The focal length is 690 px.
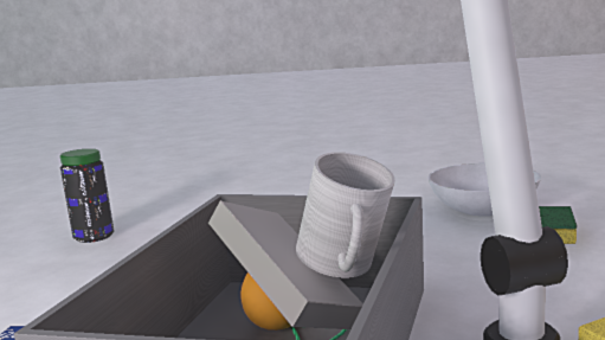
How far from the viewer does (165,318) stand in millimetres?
744

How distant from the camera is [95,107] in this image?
2680 millimetres

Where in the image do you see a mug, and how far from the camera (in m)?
(342,212), 0.648 m

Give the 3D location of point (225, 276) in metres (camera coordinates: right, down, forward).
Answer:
(-0.098, 0.137, 0.894)

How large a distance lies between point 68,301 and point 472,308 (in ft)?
1.430

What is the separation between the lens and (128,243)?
3.624ft

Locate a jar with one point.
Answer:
[87, 194]

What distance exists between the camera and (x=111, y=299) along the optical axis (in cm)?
65.0

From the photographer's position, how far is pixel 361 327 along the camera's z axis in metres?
0.499

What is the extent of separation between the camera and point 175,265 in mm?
767

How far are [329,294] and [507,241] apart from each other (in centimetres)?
17.3

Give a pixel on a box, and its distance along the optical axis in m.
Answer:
(284, 268), 0.657 m

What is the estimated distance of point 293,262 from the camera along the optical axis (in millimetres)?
680

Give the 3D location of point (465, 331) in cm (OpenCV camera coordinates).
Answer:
(17.6, 17.4, 72.8)

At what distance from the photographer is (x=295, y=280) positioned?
2.113 feet
